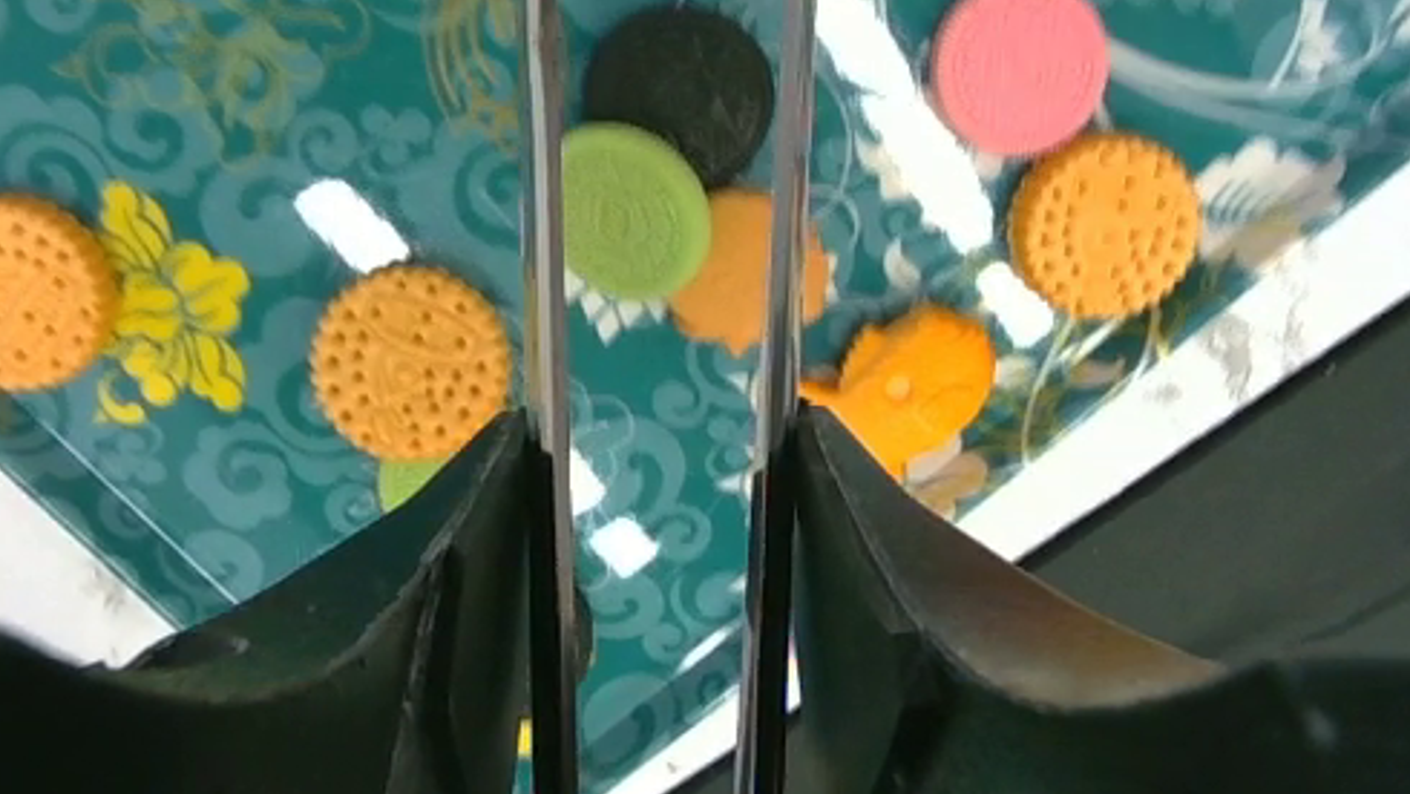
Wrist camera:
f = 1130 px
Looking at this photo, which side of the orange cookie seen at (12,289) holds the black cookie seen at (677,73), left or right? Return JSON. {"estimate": "right"}
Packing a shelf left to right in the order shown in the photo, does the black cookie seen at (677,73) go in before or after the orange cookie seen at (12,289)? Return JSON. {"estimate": "after"}
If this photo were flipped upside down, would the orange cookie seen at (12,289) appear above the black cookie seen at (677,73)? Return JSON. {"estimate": "yes"}
